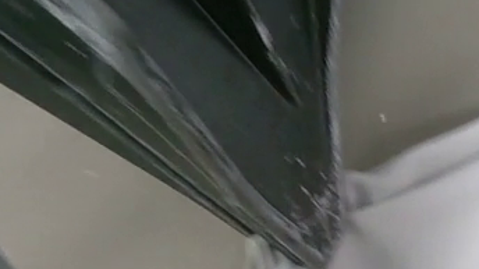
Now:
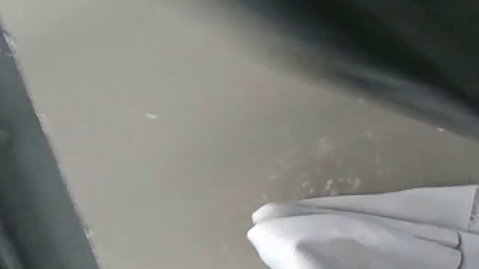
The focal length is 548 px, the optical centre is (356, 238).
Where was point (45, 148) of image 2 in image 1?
out of view
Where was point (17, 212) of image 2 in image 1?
out of view
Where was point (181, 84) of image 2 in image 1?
hidden
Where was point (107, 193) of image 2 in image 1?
[60, 264]
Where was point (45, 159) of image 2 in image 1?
out of view
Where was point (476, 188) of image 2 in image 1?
moved
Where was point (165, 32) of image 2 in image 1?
hidden
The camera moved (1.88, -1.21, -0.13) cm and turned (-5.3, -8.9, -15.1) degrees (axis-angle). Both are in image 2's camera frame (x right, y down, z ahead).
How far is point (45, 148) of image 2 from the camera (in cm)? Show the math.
Match in image 1: out of view, so can't triangulate
Depth by eye: about 17.1 cm
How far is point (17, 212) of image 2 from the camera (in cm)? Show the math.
Match in image 1: out of view, so can't triangulate
Depth by eye: about 17.7 cm
